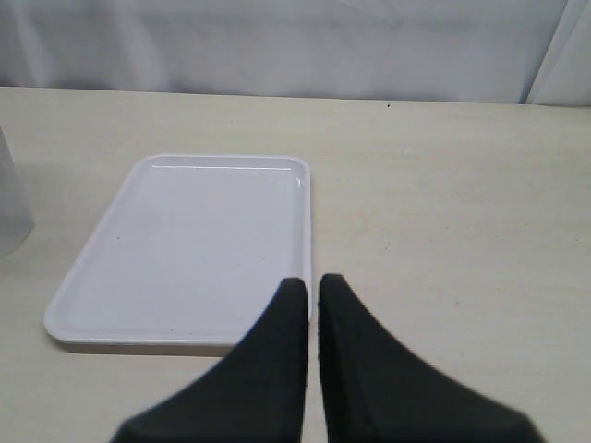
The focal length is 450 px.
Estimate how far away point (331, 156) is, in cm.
57.3
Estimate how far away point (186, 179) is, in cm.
51.4
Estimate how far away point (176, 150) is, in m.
0.58
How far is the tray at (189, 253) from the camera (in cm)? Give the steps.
Physical span ~ 20.0 cm
Edges: (83, 249), (310, 251)
Span in pixels = sqrt((310 - 83)**2 + (251 - 249)**2) = 227 px
Depth = focal length * physical span / span in pixels = 450 * 20.0 / 227 = 39.6 cm
